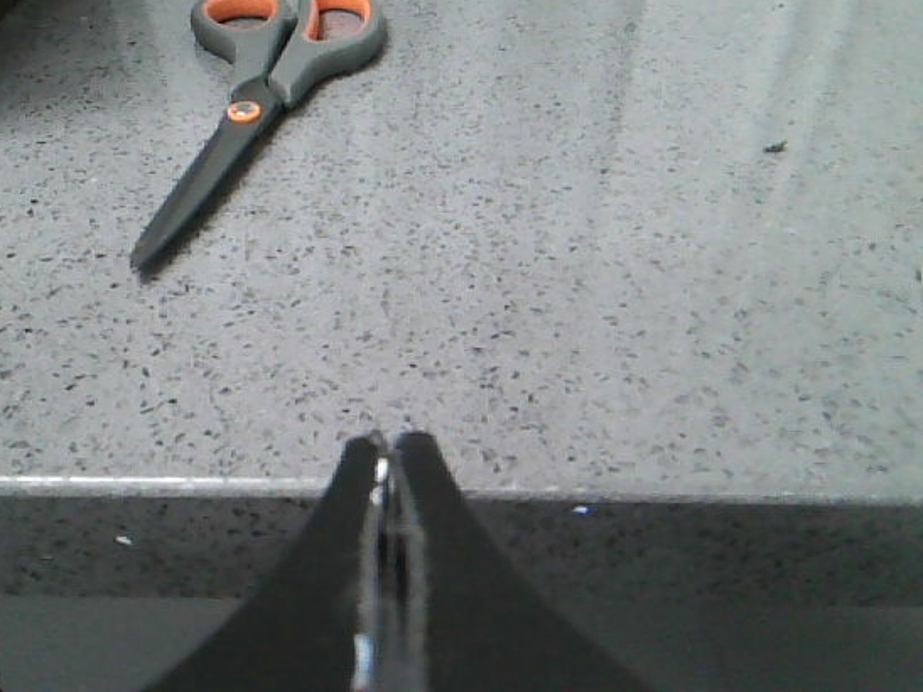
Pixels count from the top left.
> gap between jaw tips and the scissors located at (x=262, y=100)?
7.5in
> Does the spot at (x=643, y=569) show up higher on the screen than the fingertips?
no
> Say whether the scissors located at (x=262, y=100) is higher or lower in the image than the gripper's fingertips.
higher
